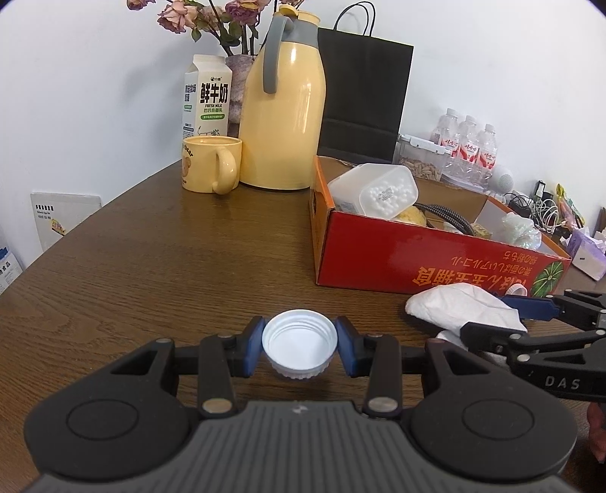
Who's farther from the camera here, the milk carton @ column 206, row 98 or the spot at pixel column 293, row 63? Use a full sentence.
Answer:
From the camera's viewpoint, the farther of the milk carton @ column 206, row 98 and the spot at pixel column 293, row 63 is the milk carton @ column 206, row 98.
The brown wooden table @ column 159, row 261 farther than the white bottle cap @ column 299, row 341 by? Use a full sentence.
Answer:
Measured from the camera, the brown wooden table @ column 159, row 261 sits behind the white bottle cap @ column 299, row 341 by 10.2 centimetres.
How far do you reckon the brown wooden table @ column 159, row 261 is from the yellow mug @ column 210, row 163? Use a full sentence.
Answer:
The estimated distance from the yellow mug @ column 210, row 163 to the brown wooden table @ column 159, row 261 is 19.4 centimetres.
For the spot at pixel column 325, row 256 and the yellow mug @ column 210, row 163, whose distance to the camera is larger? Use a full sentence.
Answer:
Of the spot at pixel column 325, row 256 and the yellow mug @ column 210, row 163, the one with the larger depth is the yellow mug @ column 210, row 163.
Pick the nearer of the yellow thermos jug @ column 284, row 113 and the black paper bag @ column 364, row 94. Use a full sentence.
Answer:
The nearer to the camera, of the yellow thermos jug @ column 284, row 113 and the black paper bag @ column 364, row 94, is the yellow thermos jug.
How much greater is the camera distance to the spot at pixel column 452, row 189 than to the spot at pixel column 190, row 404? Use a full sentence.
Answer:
The offset in depth of the spot at pixel column 452, row 189 relative to the spot at pixel column 190, row 404 is 29.3 centimetres.
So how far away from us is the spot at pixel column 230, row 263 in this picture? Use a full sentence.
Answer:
The picture puts the spot at pixel column 230, row 263 at a depth of 25.9 centimetres.
